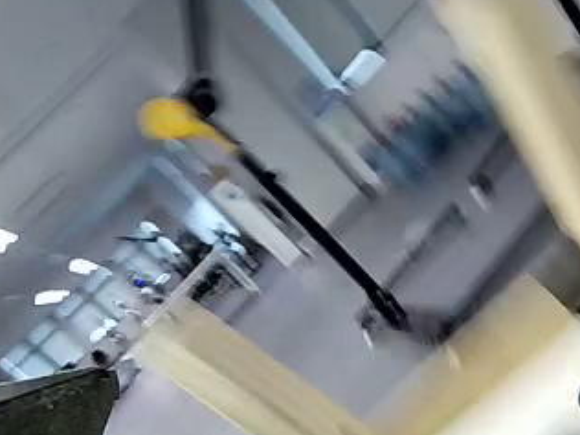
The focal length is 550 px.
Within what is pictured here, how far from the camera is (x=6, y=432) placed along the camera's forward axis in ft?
0.24

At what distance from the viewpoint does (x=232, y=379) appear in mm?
198

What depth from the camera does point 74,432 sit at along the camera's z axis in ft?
0.28

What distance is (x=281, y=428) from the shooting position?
0.20 metres

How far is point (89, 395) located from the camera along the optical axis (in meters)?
0.09
